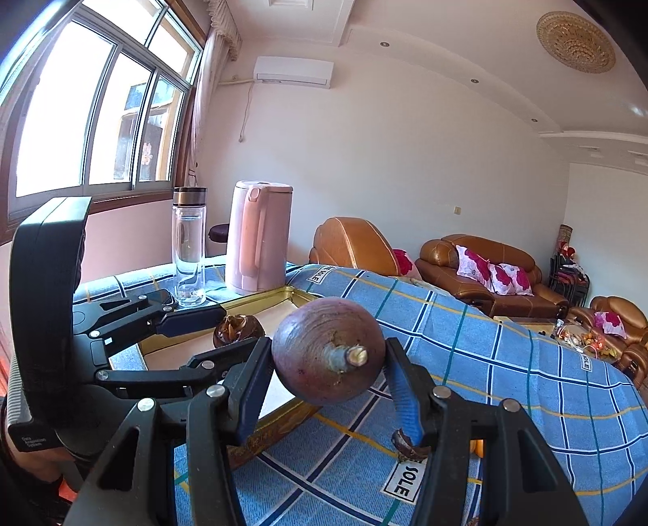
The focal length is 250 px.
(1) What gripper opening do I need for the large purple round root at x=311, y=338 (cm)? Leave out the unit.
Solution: 4.8
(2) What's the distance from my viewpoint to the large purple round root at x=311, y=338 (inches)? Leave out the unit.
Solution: 3.7
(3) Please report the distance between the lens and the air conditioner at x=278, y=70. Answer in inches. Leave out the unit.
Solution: 69.6
